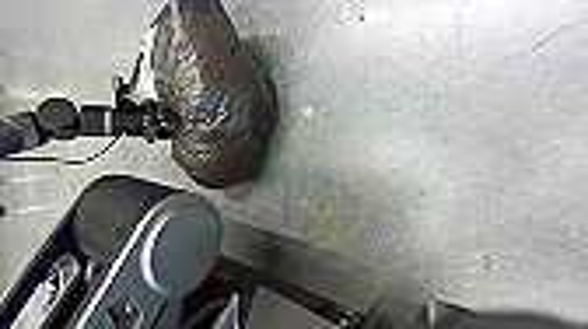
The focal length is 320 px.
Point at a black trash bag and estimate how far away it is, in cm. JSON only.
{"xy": [211, 85], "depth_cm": 50.5}
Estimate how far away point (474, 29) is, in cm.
41.8
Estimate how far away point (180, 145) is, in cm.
56.4
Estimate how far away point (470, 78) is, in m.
0.422
